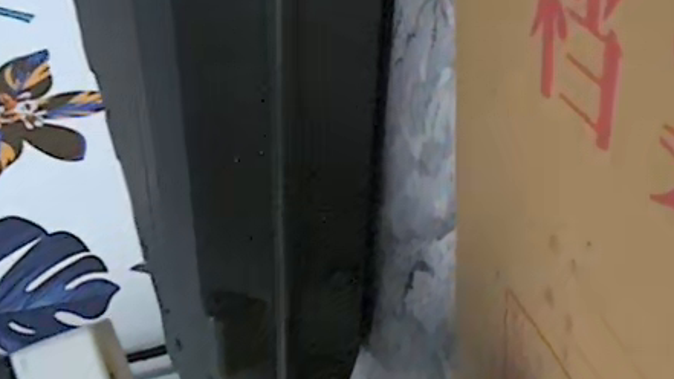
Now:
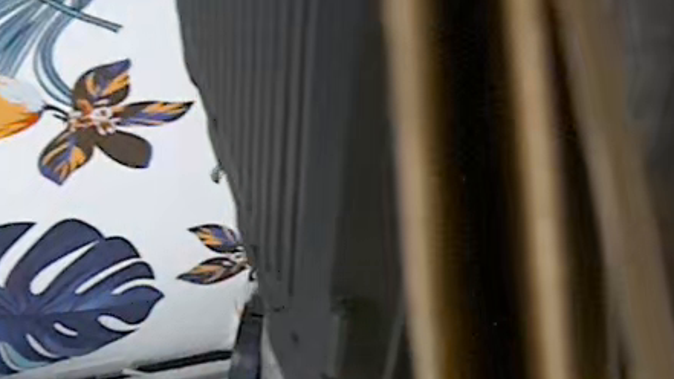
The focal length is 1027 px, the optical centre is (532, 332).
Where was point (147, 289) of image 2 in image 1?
[101, 282]
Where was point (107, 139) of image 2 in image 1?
[36, 133]
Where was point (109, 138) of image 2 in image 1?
[37, 132]
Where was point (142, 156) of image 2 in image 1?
[76, 148]
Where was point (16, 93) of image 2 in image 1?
out of view
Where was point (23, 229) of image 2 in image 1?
out of view
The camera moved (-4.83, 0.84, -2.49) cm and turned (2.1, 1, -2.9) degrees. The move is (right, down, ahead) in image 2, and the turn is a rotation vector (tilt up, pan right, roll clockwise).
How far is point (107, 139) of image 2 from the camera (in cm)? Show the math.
Match in image 1: (36, 133)
Lens distortion: small, but non-square pixels can throw off triangulation
Depth by eye ≈ 75.4 cm
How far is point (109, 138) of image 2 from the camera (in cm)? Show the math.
Match in image 1: (37, 132)
Lens distortion: small, but non-square pixels can throw off triangulation
Depth by eye ≈ 75.4 cm
